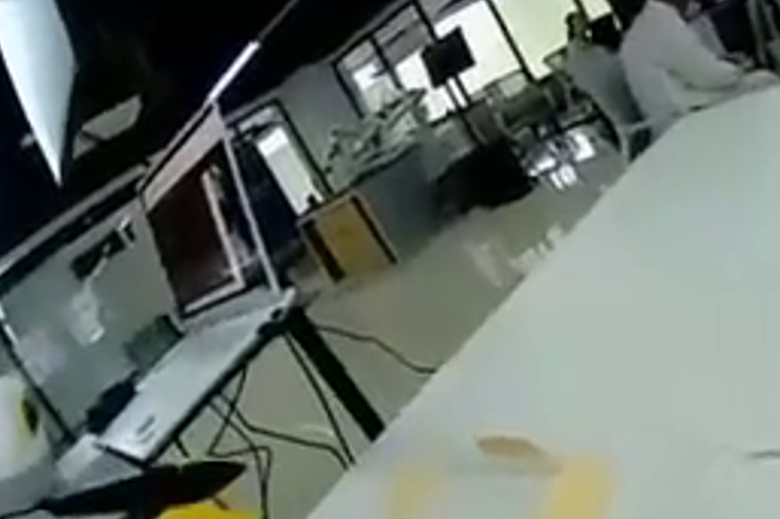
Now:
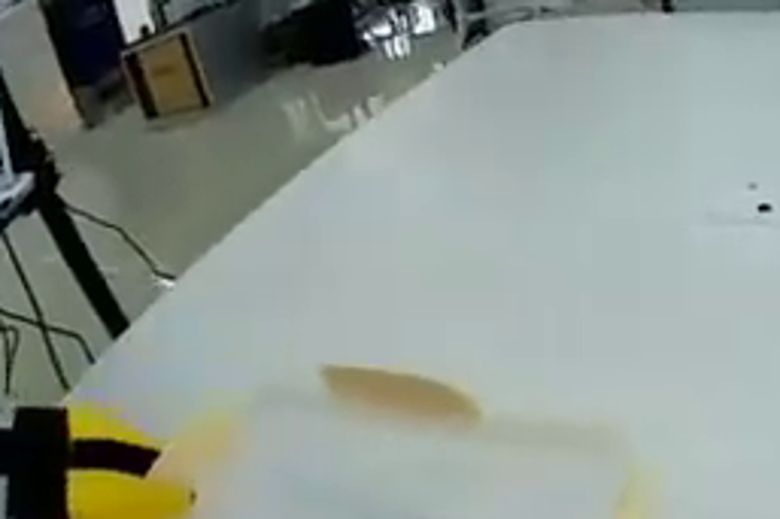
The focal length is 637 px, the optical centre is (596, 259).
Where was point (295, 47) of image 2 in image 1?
[465, 195]
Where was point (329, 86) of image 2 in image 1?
[507, 226]
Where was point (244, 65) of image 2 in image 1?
[419, 219]
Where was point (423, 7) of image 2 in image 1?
[579, 135]
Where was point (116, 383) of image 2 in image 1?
[407, 448]
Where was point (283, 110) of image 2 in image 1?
[468, 255]
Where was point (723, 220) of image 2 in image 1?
out of view
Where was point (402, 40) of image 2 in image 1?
[567, 170]
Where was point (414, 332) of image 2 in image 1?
[676, 348]
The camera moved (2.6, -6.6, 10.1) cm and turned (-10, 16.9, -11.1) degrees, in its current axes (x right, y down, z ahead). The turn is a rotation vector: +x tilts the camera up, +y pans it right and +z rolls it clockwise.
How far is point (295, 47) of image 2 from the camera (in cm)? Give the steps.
Match in image 1: (465, 195)
Lens distortion: too large to triangulate
Depth ≈ 385.7 cm
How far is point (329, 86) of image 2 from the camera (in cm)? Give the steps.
Match in image 1: (507, 226)
Lens distortion: too large to triangulate
Depth ≈ 327.9 cm
